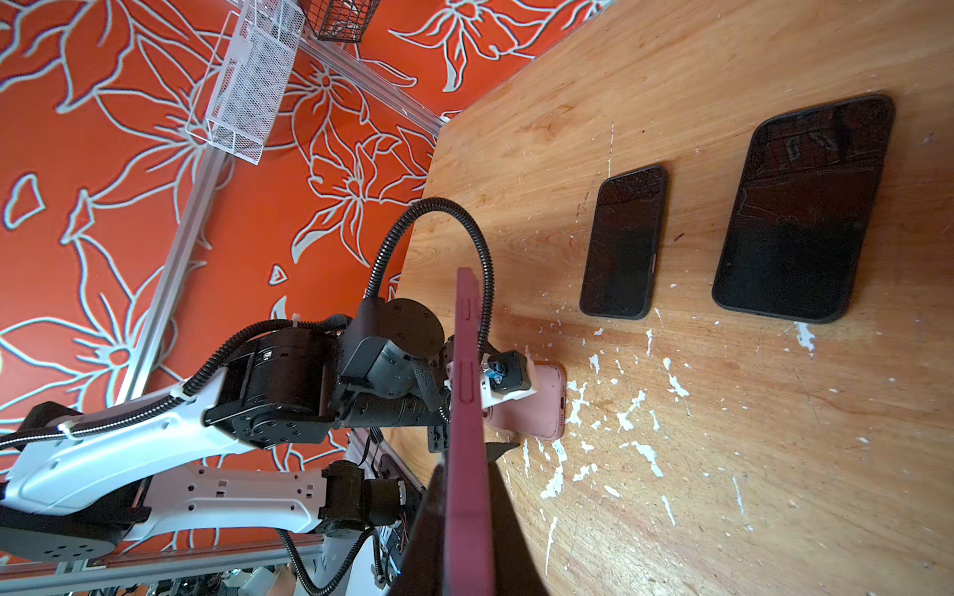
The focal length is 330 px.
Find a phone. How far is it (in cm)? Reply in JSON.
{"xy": [803, 207], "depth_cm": 23.8}
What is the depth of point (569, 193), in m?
0.443
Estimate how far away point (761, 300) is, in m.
0.243
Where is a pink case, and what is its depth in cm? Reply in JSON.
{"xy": [531, 414], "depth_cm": 38.7}
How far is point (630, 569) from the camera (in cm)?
27.2
